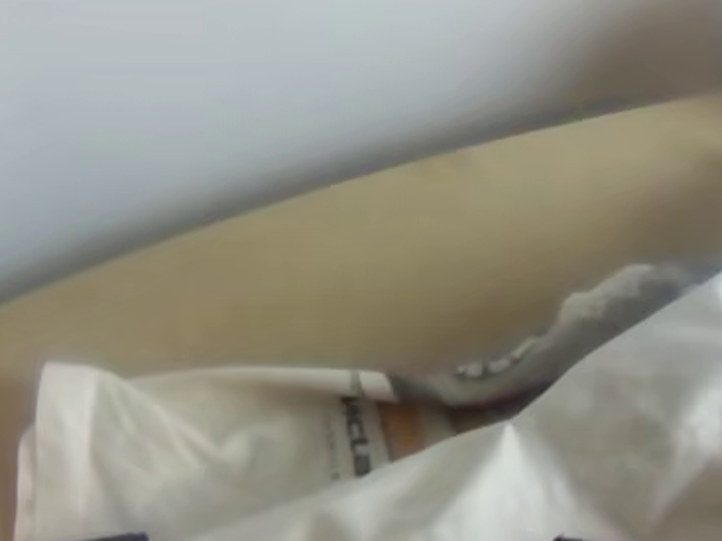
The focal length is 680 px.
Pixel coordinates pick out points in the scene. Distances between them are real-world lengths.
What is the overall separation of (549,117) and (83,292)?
468mm

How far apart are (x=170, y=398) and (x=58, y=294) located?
0.150 metres

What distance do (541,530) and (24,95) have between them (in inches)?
17.21

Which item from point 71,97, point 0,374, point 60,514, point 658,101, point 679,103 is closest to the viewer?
point 60,514

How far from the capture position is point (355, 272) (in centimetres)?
40.6

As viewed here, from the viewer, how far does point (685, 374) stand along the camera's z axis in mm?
237

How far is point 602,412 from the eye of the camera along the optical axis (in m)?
0.244

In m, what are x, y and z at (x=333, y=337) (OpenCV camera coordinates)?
(-0.015, 0.037, 0.372)

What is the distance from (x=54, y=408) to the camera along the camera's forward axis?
317mm

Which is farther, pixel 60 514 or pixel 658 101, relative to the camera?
pixel 658 101

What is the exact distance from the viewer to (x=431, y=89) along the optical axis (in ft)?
1.915

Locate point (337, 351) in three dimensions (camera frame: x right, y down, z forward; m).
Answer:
(-0.013, 0.043, 0.366)

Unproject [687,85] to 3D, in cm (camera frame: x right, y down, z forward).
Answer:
(36.5, -22.1, 68.9)

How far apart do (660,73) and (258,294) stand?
0.516m

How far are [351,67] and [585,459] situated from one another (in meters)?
0.392

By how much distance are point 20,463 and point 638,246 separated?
381mm

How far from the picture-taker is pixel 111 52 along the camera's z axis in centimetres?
45.0

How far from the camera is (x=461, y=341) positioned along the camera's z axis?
360 millimetres

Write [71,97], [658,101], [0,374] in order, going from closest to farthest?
[0,374], [71,97], [658,101]

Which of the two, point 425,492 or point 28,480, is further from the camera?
point 28,480

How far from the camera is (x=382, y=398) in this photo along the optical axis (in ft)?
1.075

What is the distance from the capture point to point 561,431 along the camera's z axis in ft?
0.816
